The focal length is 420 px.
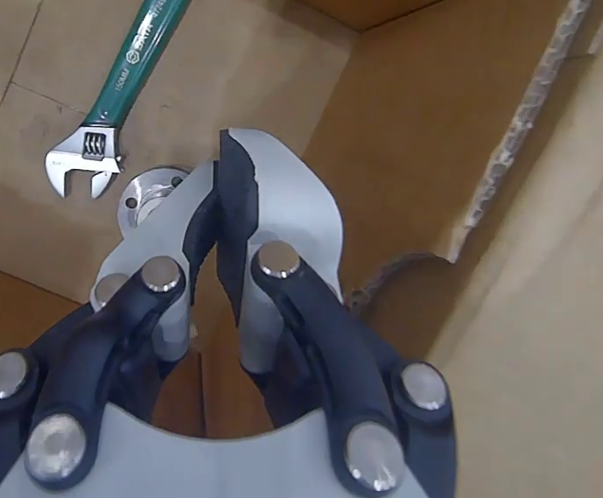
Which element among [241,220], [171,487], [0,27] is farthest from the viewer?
[0,27]

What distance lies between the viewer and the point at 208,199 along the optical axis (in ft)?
0.35

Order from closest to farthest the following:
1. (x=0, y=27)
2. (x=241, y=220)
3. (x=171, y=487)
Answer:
(x=171, y=487), (x=241, y=220), (x=0, y=27)

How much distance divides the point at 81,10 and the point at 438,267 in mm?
209

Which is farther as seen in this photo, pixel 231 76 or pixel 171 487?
pixel 231 76

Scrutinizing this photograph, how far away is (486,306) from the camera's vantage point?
10.8cm

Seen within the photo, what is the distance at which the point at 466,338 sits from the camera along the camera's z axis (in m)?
0.11

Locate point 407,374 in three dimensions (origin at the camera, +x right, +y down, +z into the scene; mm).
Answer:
(17, 21, 79)

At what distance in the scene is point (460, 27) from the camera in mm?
139

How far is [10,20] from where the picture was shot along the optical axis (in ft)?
0.60

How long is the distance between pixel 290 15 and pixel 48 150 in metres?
0.15

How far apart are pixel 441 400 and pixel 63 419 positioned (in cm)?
5.8

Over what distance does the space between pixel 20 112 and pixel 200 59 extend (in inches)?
4.11

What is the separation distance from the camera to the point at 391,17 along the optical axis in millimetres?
190

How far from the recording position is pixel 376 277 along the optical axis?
0.454ft

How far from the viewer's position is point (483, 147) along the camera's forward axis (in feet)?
0.38

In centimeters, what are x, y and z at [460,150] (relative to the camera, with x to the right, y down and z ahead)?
(4.4, -2.7, 12.3)

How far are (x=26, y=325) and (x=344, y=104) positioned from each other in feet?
0.68

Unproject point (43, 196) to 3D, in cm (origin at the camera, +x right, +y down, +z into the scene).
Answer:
(-14.7, -2.7, 21.8)

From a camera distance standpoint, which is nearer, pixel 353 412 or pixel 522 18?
pixel 353 412

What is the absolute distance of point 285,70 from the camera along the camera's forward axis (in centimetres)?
22.8

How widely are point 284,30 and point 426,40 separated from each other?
0.09 meters

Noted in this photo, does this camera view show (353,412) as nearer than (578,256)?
Yes
